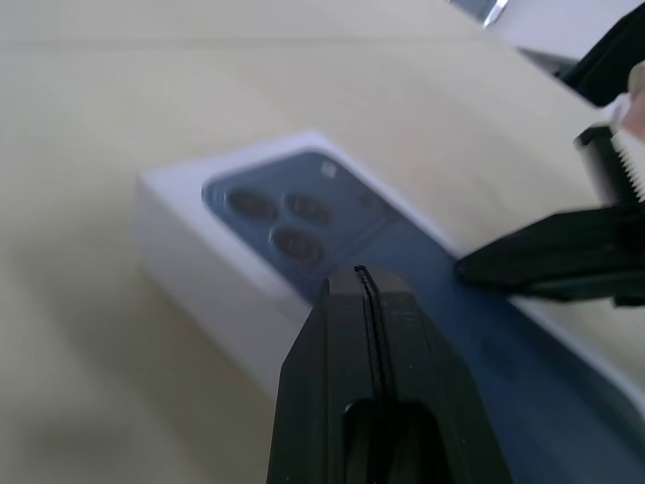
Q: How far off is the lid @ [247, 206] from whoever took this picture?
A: It's 12.1cm away.
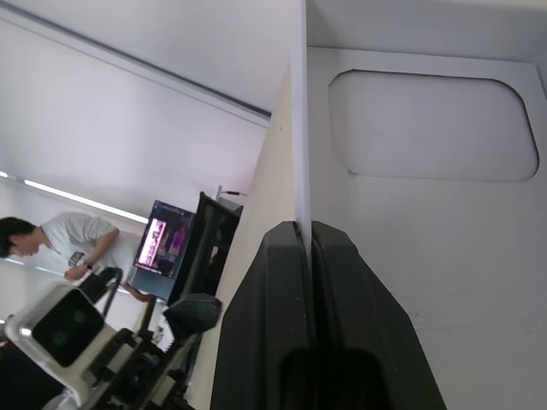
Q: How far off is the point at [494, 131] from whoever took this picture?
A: It's 14.1cm away.
